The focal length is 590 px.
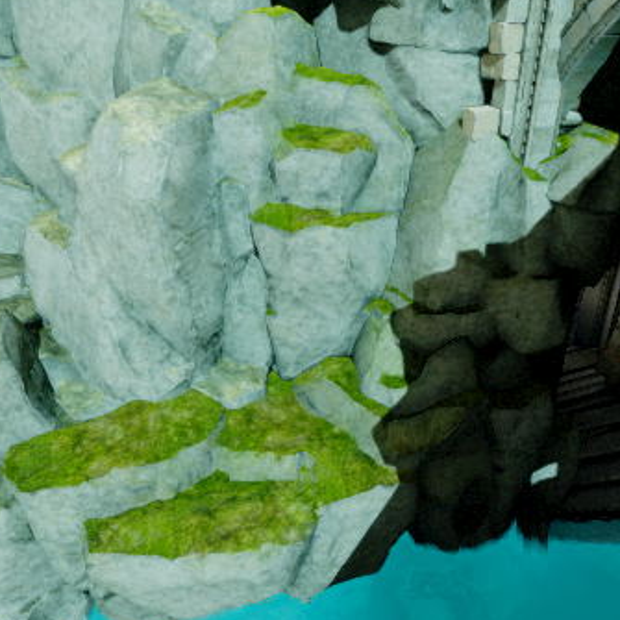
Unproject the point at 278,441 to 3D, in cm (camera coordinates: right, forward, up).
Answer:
(-50, 1065, -230)

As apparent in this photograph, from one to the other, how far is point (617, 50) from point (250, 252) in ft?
23.1

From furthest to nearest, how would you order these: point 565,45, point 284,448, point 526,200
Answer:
point 284,448 > point 526,200 > point 565,45

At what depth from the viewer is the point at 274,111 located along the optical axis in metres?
10.5

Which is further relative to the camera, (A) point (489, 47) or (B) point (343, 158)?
(B) point (343, 158)

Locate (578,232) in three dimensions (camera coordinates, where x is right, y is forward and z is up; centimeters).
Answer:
(450, 948, 131)

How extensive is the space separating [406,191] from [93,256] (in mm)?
5614

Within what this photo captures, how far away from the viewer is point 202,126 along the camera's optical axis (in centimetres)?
1021

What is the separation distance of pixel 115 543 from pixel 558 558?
8.59m

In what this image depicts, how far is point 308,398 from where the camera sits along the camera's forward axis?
11452mm

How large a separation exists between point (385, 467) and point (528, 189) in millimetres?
5361

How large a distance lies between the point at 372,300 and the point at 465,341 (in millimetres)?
1876

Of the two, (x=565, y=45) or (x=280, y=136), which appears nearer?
(x=565, y=45)

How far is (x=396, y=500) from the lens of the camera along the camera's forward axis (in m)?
10.5

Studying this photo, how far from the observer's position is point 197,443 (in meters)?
10.4

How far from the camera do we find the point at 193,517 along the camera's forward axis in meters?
9.78

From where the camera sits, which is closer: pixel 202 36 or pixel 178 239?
pixel 178 239

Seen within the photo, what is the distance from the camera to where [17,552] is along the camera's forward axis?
9.65 metres

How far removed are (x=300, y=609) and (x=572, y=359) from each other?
8.56 meters

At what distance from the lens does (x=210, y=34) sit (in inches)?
430

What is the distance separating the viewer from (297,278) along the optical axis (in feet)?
35.2

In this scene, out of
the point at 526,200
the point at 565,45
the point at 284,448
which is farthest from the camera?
the point at 284,448

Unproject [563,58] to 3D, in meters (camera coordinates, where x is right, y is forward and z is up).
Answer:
(3.96, 8.75, 3.92)
